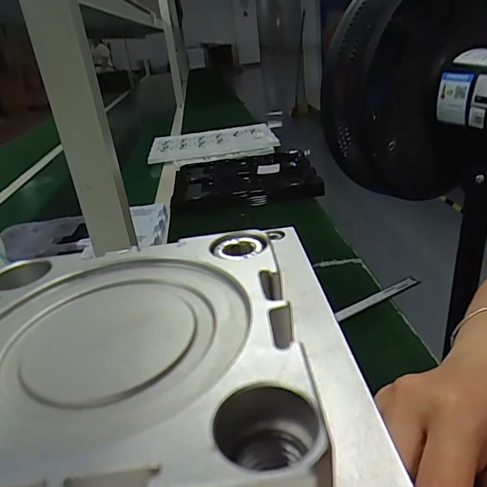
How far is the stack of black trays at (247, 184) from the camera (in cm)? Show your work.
Endpoints: (171, 202), (322, 179)
Actual size ≈ 37.1 cm
Size in pixels = √((322 − 171)² + (202 − 179)²) = 153 px
Focal length ≈ 430 px
Distance = focal length × actual size ÷ size in pixels = 430 × 37.1 ÷ 153 = 104.3 cm
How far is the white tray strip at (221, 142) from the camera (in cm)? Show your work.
Endpoints: (148, 157), (278, 139)
Actual size ≈ 41.7 cm
Size in pixels = √((278 − 148)² + (157 − 139)²) = 131 px
Distance = focal length × actual size ÷ size in pixels = 430 × 41.7 ÷ 131 = 136.9 cm
